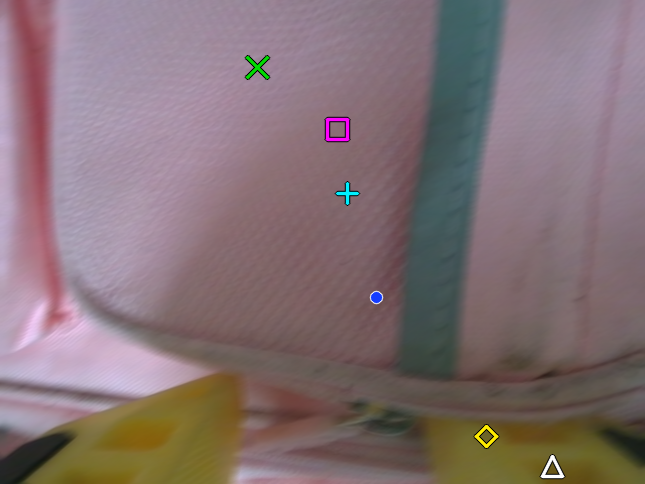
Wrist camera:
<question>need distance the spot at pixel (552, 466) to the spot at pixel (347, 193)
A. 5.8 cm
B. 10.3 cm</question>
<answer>A</answer>
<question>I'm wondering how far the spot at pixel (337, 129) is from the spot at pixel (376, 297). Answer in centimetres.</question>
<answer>3.3 cm</answer>
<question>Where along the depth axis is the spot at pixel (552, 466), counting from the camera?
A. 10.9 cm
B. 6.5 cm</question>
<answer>B</answer>
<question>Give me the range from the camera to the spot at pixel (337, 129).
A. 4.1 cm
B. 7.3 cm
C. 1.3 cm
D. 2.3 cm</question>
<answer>B</answer>
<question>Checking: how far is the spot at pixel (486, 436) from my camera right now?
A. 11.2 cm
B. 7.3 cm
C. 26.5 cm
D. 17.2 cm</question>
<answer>B</answer>
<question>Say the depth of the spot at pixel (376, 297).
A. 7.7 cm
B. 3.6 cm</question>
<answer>A</answer>
